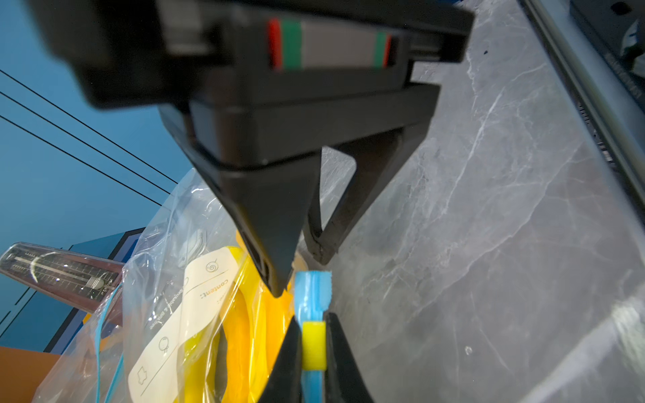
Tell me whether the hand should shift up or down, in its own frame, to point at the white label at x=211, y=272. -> Down.
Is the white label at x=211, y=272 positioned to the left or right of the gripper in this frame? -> Left.
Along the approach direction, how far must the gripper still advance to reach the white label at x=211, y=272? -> About 8 cm.
